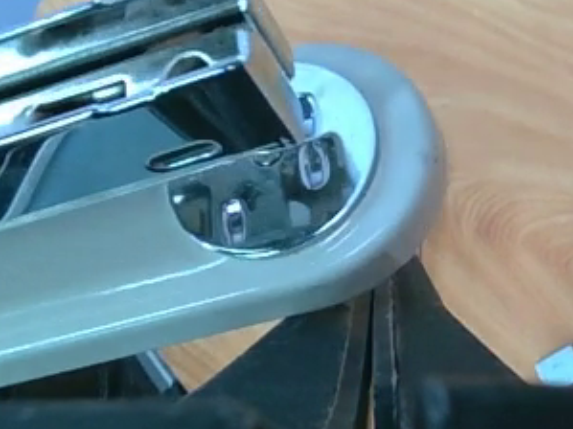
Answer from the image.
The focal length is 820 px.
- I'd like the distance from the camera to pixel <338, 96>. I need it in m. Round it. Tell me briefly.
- From where the picture was taken, pixel <338, 96> is about 0.12 metres away.
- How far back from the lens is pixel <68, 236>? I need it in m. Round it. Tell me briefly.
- Pixel <68, 236> sits 0.11 metres from the camera.
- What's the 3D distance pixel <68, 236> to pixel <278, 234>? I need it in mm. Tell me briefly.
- The vector from pixel <68, 236> to pixel <278, 234> has a length of 29 millimetres.
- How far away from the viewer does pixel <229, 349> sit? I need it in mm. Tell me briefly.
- Pixel <229, 349> has a depth from the camera of 412 millimetres.
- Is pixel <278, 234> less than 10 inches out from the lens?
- Yep
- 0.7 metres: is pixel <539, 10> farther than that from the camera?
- Nope
